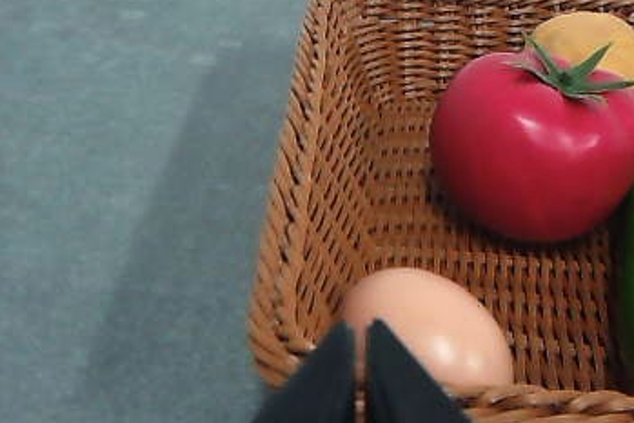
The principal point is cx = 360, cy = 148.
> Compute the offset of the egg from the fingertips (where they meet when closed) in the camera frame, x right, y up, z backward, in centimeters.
(1.9, -2.2, -11.4)
